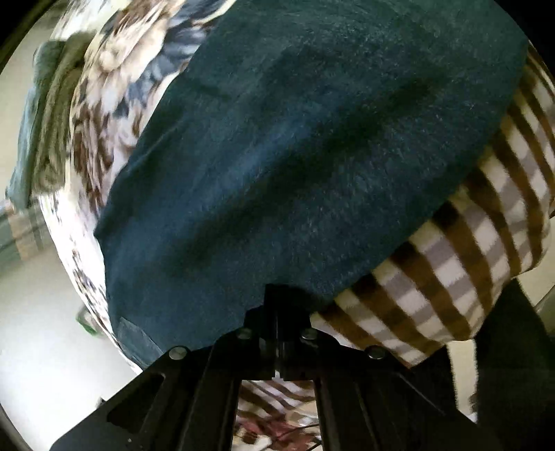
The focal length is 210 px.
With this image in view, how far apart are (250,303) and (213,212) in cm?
6.2

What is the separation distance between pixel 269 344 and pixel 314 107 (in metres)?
0.106

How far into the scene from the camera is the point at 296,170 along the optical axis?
98mm

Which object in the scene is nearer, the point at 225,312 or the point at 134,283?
the point at 225,312

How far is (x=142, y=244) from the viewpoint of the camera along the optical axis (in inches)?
6.63

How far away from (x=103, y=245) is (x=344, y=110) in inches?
11.75

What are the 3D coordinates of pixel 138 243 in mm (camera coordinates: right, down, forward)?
(-130, 8, 172)

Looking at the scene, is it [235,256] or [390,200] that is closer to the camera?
[390,200]

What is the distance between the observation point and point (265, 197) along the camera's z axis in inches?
4.28

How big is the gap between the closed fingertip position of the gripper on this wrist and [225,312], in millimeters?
42

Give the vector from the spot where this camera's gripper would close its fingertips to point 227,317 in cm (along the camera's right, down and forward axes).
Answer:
(-3.6, 2.3, 1.2)

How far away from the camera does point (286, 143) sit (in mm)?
95

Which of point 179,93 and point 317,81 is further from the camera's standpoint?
point 179,93

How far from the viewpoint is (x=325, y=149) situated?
9.0 centimetres

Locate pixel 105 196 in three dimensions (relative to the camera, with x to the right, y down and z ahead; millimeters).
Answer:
(-214, -48, 202)

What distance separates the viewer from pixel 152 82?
4.82 inches

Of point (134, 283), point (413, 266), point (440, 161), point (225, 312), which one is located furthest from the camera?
point (134, 283)

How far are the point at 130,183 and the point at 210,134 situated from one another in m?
0.099

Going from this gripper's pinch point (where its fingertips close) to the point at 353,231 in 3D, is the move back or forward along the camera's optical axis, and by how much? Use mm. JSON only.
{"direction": "back", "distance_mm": 34}

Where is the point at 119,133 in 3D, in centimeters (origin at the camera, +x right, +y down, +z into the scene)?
(-16.2, -10.5, 15.6)

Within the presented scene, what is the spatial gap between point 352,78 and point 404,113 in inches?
1.13

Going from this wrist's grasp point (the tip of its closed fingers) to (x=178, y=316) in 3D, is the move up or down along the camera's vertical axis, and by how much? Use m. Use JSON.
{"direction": "down", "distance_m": 0.036}

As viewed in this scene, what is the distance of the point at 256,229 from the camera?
0.117m

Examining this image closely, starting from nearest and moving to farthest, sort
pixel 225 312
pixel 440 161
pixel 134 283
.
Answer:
pixel 440 161 → pixel 225 312 → pixel 134 283

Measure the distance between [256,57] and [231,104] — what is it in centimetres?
3.2

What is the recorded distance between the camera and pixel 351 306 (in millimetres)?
120

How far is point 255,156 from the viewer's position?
0.341 feet
